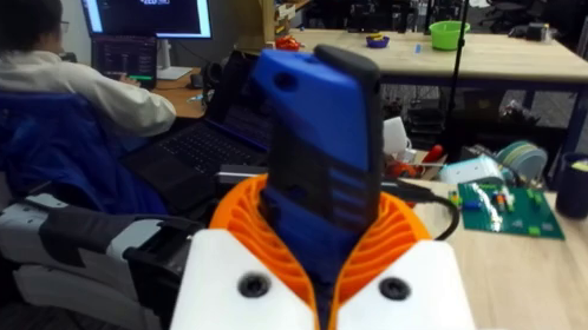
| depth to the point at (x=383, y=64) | 2148 millimetres |
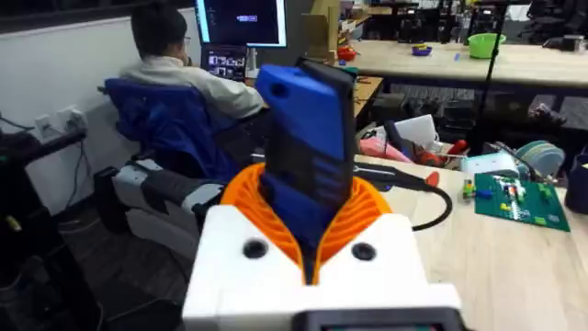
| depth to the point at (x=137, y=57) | 2373 millimetres |
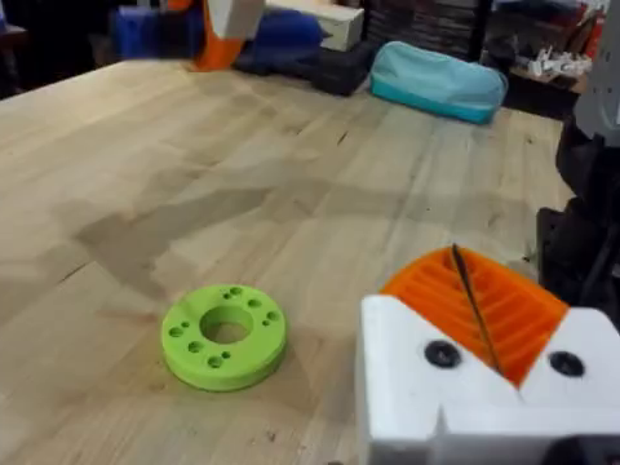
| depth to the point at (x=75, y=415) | 297 millimetres |
